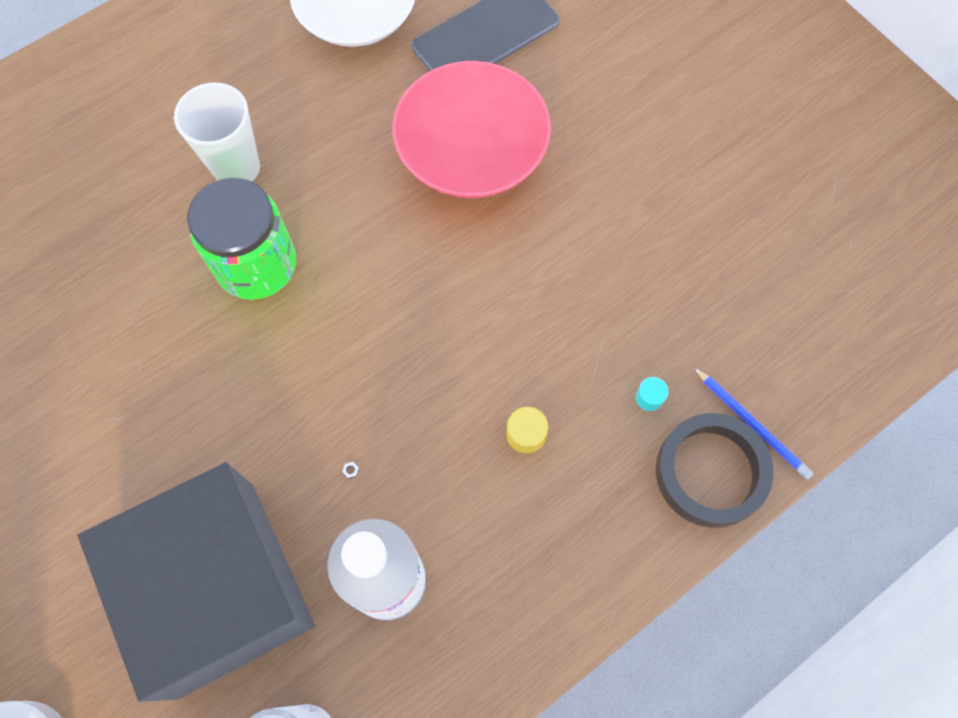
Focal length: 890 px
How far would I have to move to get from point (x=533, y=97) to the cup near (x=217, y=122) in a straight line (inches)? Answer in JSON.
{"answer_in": 12.6}

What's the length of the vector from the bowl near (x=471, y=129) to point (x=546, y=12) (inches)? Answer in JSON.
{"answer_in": 6.7}

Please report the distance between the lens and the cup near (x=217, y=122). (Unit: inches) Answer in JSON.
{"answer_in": 35.2}

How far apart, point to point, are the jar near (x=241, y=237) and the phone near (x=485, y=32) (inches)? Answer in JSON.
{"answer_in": 15.1}

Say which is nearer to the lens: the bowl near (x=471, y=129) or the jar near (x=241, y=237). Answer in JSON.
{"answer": "jar"}

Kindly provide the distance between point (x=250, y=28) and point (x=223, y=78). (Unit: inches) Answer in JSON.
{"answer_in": 2.8}

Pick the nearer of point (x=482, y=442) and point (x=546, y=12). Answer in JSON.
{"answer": "point (x=482, y=442)"}

